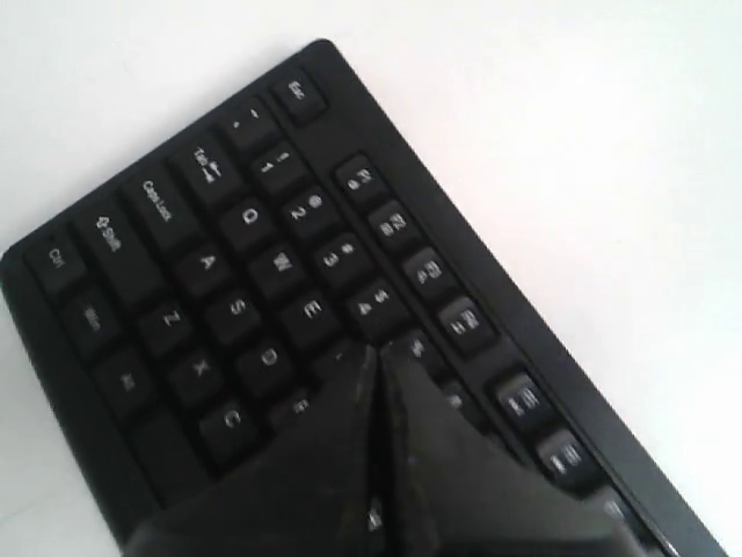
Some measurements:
Which side of the fingers is the keyboard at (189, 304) on, and how far over? Measure in inches.
Answer:
left by 2.3
Still short of the keyboard after the jaws advance 1 inch straight ahead?
Answer:
Yes.
